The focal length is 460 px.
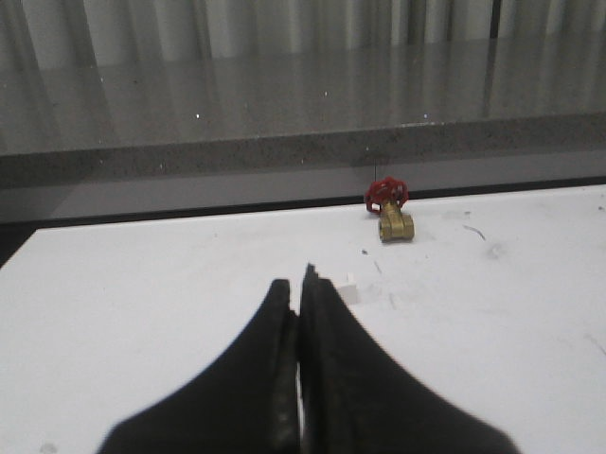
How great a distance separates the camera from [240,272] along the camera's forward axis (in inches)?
18.21

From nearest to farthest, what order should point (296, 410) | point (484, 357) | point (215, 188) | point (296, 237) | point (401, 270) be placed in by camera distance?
point (296, 410) < point (484, 357) < point (401, 270) < point (296, 237) < point (215, 188)

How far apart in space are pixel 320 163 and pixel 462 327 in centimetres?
26.3

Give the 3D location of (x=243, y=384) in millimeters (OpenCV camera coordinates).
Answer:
(-9, 27, 72)

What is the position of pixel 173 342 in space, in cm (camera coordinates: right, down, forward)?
(-10.5, 11.1, 37.8)

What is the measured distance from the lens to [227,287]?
1.451 ft

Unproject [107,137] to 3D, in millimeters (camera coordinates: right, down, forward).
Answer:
(-242, -85, 577)

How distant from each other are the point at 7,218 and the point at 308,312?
598 millimetres

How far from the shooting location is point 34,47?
43.13 inches

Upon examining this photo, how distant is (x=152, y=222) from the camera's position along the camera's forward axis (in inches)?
22.59

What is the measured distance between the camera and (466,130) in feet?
1.788

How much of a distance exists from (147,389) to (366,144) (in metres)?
0.351

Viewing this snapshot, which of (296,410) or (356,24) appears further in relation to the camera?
(356,24)

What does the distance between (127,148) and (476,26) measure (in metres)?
0.922

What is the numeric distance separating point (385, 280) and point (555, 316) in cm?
14.0

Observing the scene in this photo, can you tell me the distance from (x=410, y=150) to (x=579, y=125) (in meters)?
0.197

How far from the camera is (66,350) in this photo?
377mm

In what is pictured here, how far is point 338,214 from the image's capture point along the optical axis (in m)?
0.563

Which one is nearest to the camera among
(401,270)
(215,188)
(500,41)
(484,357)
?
(484,357)

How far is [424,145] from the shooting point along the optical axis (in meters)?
0.553

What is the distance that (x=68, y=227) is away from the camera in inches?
22.93

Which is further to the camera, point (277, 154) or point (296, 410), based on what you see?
point (277, 154)

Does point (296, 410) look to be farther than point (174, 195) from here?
No
